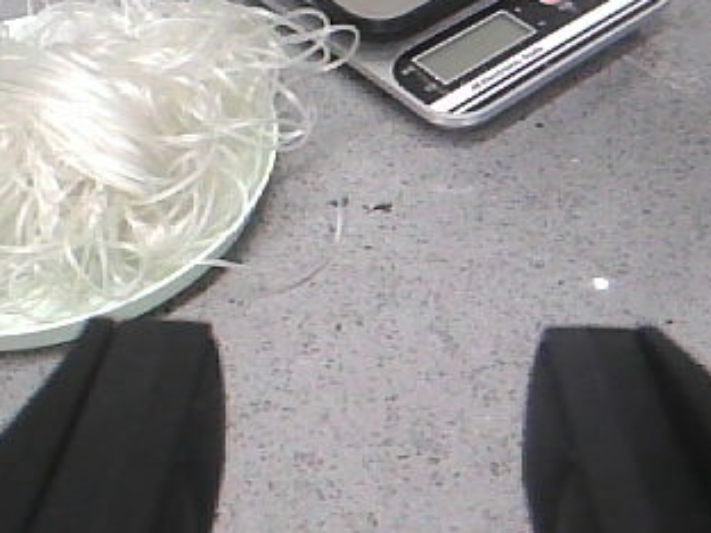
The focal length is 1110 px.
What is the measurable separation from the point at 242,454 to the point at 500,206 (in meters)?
0.140

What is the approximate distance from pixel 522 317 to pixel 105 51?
17.2 centimetres

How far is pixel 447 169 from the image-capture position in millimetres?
446

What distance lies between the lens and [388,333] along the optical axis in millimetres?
392

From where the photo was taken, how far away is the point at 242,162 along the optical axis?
408 mm

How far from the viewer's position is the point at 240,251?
1.385ft

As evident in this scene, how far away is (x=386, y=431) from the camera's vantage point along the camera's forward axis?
0.366 m

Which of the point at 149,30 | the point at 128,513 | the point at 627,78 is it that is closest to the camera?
the point at 128,513

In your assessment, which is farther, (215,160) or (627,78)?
(627,78)

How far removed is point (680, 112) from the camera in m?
0.465

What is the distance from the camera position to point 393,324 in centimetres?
39.5

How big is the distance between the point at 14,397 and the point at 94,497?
0.309 metres

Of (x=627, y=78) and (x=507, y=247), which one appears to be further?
(x=627, y=78)

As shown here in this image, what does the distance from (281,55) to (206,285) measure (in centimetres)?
10.3

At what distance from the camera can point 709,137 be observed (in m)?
0.453

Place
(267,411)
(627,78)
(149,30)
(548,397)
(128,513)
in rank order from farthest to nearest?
(627,78) > (149,30) > (267,411) > (548,397) > (128,513)

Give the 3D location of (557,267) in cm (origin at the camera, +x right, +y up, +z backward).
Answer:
(7.4, 0.0, -41.0)

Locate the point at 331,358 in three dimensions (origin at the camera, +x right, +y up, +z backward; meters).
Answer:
(-0.008, -0.031, -0.386)

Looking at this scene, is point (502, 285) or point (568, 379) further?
point (502, 285)

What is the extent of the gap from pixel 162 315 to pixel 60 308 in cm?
3.7

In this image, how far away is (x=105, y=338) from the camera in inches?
4.26

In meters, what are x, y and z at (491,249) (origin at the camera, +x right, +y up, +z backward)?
(0.051, 0.006, -0.417)

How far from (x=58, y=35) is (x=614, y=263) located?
0.710 ft
